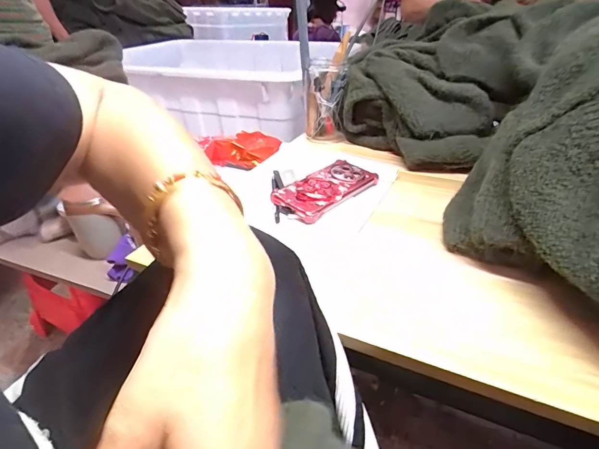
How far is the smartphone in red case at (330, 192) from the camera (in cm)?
54.2
